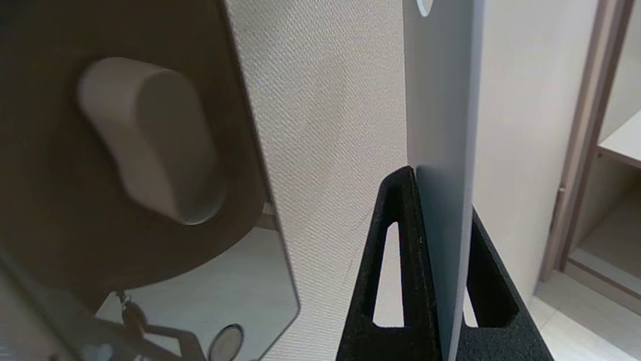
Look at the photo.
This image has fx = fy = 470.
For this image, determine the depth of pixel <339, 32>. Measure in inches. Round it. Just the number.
10
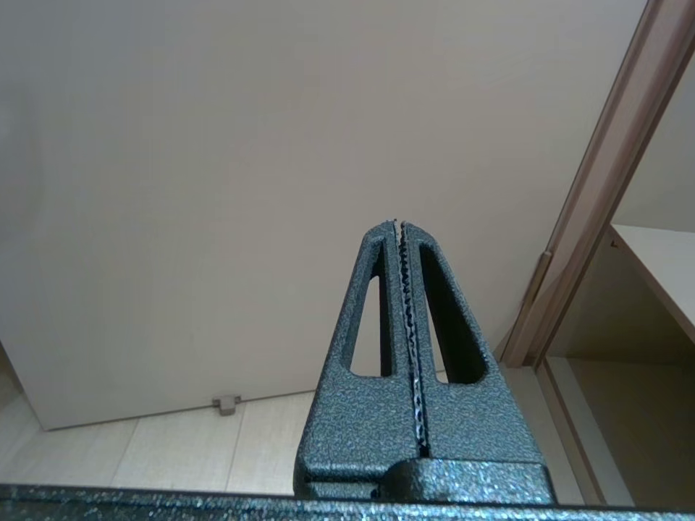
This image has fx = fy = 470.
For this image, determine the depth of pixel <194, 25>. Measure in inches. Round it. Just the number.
20
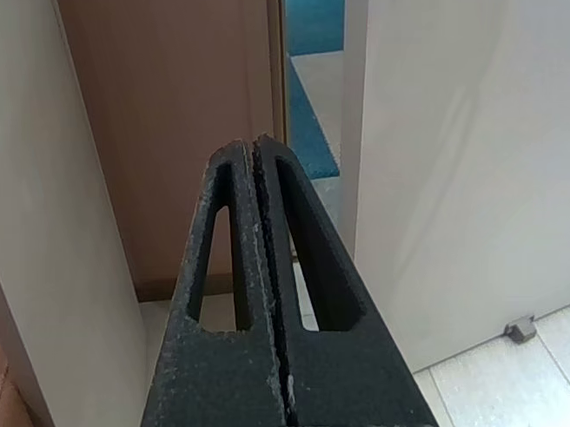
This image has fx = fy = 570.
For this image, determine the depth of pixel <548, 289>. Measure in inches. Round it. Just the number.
37
